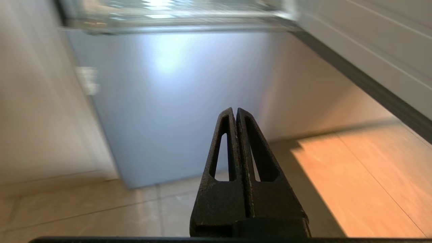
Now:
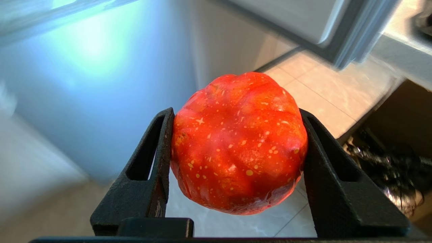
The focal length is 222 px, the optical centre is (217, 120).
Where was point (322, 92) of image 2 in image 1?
[384, 182]
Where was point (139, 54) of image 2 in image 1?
[218, 80]
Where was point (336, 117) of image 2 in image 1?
[398, 219]
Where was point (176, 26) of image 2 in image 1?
[262, 66]
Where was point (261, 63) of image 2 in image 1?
[323, 127]
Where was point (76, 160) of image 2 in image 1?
[118, 156]
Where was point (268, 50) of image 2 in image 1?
[336, 118]
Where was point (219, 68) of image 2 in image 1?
[282, 118]
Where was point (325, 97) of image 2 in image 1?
[387, 189]
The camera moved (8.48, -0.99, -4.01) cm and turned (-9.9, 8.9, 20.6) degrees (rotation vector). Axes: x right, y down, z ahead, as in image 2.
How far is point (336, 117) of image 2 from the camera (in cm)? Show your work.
In image 1: (398, 219)
Lens distortion: small
Without the rotation = (398, 219) rotated by (9.9, -8.9, -20.6) degrees = (355, 115)
Shift in x = 355 - 336 = 19 px
Pixels from centre = 355 - 217 = 138 px
Depth = (focal length · move right - pixels from centre · move ahead) / shift = (222 · 8.48 - 138 · (-4.01)) / 19 = (1882.56 - (-553.38)) / 19 = 2435.94 / 19 = 128.2 cm
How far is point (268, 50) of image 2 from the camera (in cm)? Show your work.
In image 1: (336, 118)
Lens distortion: small
Without the rotation = (336, 118) rotated by (9.9, -8.9, -20.6) degrees = (284, 47)
Shift in x = 284 - 268 = 16 px
Pixels from centre = 284 - 217 = 67 px
Depth = (focal length · move right - pixels from centre · move ahead) / shift = (222 · 8.48 - 67 · (-4.01)) / 16 = (1882.56 - (-268.67)) / 16 = 2151.23 / 16 = 134.5 cm
